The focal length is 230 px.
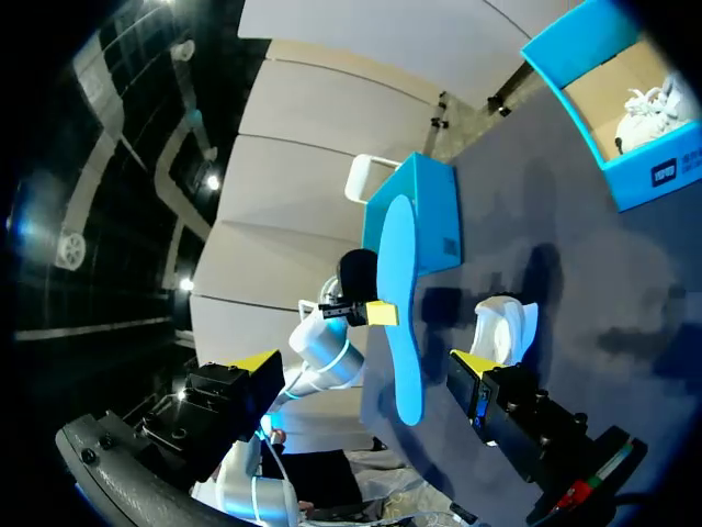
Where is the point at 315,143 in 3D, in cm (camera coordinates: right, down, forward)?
(-46.0, -114.8, 183.5)

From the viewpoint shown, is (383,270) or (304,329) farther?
(304,329)

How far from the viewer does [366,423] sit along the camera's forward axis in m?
0.893

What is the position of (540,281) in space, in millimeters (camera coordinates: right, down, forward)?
(317, 21, 334)

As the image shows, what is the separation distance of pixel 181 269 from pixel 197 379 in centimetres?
673.4

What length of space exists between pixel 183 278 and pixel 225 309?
16.760 feet

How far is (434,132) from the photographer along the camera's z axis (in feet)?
6.704

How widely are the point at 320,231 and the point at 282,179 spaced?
0.591m

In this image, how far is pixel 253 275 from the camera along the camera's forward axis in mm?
1637

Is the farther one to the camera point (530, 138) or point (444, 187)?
point (444, 187)

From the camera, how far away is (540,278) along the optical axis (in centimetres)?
33.5

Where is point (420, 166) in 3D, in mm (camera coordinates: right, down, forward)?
(145, -276, 559)

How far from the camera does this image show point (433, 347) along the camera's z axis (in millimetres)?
598

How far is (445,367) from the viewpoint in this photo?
0.532 m

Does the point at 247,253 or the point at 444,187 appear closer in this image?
the point at 444,187

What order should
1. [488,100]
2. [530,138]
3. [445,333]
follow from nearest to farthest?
[530,138] → [445,333] → [488,100]

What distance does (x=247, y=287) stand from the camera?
157.2cm

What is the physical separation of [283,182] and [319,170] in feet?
1.123

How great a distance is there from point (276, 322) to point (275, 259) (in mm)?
505

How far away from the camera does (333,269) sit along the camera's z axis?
1.937m

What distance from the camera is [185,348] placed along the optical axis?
5.073 meters

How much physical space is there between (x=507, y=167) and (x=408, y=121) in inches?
77.85

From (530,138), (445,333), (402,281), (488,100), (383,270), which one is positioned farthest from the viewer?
(488,100)
